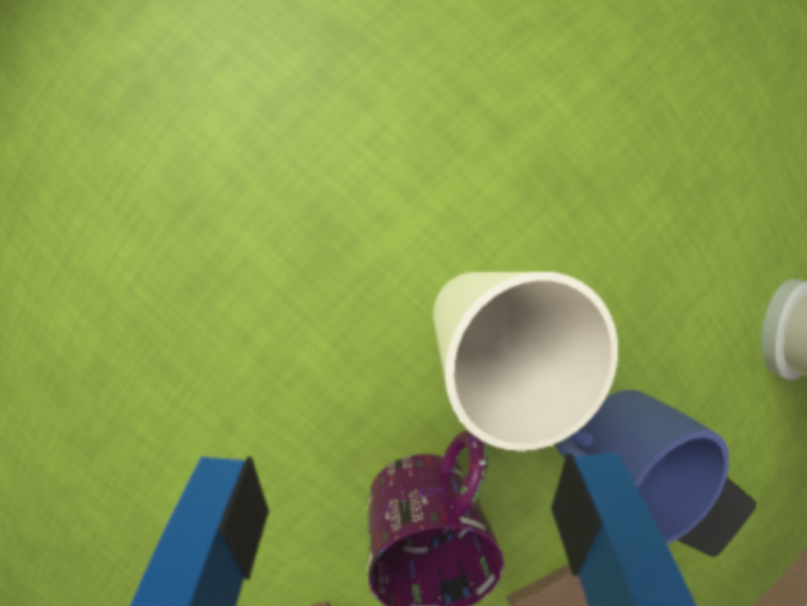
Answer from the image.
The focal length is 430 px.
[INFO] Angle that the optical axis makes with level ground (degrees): 79
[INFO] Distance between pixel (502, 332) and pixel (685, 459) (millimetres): 165
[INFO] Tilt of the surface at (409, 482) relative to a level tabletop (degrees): 89
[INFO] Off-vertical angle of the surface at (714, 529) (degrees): 90
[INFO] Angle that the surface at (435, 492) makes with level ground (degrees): 89
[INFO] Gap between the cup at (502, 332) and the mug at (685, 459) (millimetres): 52
